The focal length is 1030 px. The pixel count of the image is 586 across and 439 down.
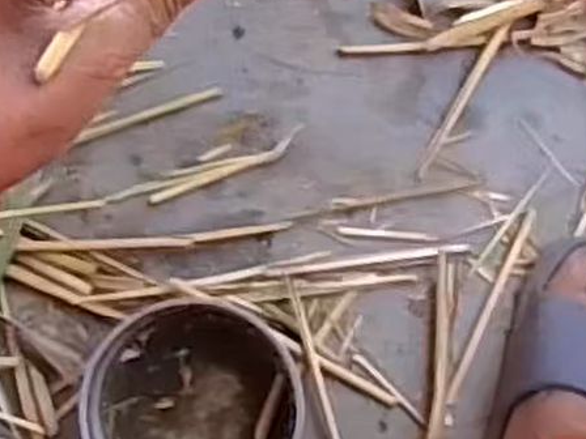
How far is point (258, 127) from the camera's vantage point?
835mm

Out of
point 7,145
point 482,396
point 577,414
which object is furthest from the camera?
point 482,396

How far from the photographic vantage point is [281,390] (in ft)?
2.571

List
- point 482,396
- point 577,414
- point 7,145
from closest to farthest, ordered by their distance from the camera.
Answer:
point 7,145, point 577,414, point 482,396

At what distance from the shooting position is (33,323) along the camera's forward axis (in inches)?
32.18

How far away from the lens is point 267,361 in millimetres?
800

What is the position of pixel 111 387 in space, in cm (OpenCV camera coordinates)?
(-14.1, 13.1, 79.0)

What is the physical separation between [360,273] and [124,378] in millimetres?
205

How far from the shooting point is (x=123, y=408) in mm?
790

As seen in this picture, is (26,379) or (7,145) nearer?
(7,145)

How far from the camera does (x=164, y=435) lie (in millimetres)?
793

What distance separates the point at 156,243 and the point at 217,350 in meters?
0.103

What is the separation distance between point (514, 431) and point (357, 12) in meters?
0.356

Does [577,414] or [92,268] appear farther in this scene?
[92,268]

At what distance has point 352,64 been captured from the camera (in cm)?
84.6

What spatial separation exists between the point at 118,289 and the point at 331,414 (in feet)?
0.647

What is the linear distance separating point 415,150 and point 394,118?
1.27 inches

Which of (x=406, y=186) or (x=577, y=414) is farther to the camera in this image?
(x=406, y=186)

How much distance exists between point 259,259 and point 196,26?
0.639 feet

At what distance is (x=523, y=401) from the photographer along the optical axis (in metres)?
0.774

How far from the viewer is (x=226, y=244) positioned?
2.710 ft

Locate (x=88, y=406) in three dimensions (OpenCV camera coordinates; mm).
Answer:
(-150, 138, 742)

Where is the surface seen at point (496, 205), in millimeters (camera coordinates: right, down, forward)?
(164, -11, 837)
